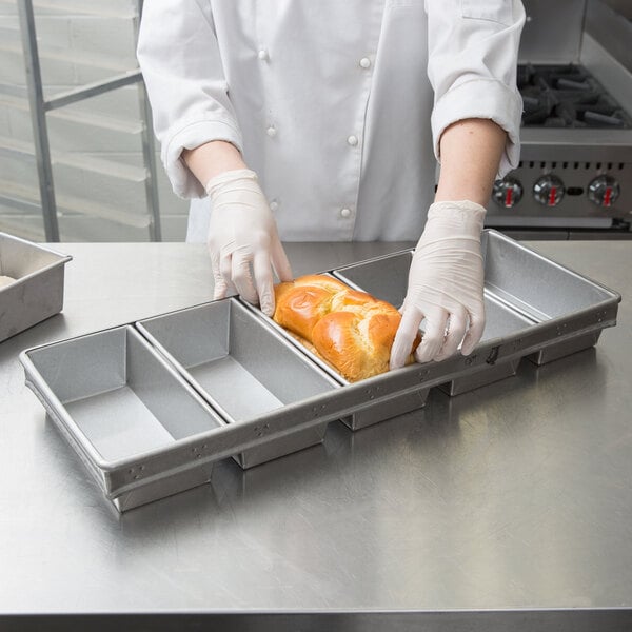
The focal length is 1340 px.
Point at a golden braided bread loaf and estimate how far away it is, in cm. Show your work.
Location: (339, 323)
Endpoints: (275, 287), (411, 361)
Size in the image = √((411 − 275)² + (361 − 287)²) = 155 px
Physical size ≈ 16.9 cm
Depth = focal length × physical size ÷ size in the image = 1340 × 16.9 ÷ 155 = 146.1 cm
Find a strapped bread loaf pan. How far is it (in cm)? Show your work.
Location: (273, 378)
Endpoints: (58, 425), (618, 298)
Size in the image = √((618 − 58)² + (425 − 298)²) = 574 px
Physical size ≈ 62.8 cm
Depth = focal length × physical size ÷ size in the image = 1340 × 62.8 ÷ 574 = 146.6 cm
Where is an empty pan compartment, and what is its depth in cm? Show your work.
Location: (122, 411)
Endpoints: (46, 346), (202, 482)
Size in the image = √((202 − 46)² + (482 − 346)²) = 207 px
Physical size ≈ 22.3 cm
Depth = focal length × physical size ÷ size in the image = 1340 × 22.3 ÷ 207 = 144.4 cm
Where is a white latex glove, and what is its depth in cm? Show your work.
Location: (443, 285)
Endpoints: (427, 361), (462, 201)
Size in the image = √((462 − 427)² + (361 − 201)²) = 164 px
Physical size ≈ 18.3 cm
Depth = focal length × physical size ÷ size in the image = 1340 × 18.3 ÷ 164 = 149.5 cm
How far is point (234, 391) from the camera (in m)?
1.489
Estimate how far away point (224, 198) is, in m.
1.629
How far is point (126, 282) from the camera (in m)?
1.732
